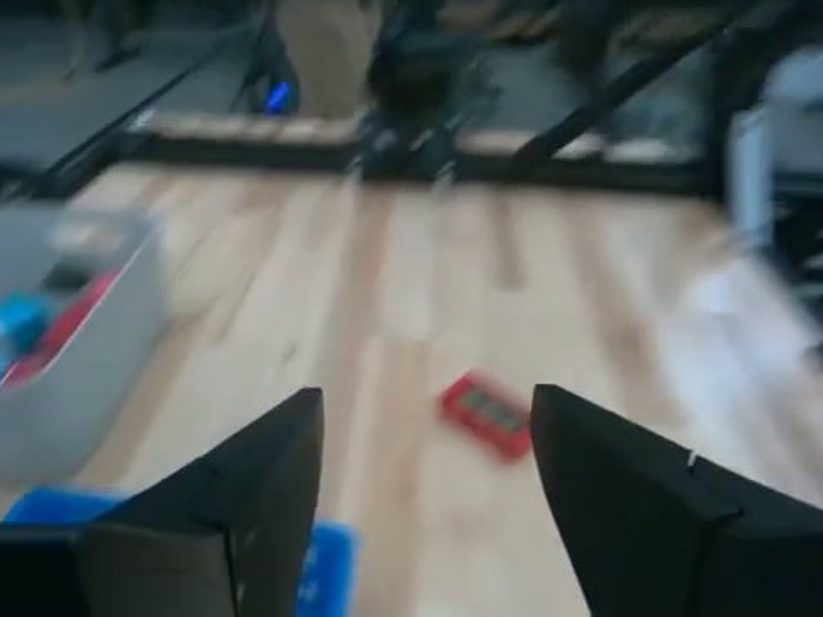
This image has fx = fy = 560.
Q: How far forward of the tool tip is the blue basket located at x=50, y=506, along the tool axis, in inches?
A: 4.1
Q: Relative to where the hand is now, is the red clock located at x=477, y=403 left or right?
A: right
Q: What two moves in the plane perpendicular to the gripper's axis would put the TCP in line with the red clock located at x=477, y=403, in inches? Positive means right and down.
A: [2.0, 5.0]
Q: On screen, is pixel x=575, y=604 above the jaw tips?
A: no
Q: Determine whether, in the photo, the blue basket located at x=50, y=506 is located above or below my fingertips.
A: below
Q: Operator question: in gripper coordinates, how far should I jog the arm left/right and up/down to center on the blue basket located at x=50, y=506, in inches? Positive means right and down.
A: [-6.3, 4.3]
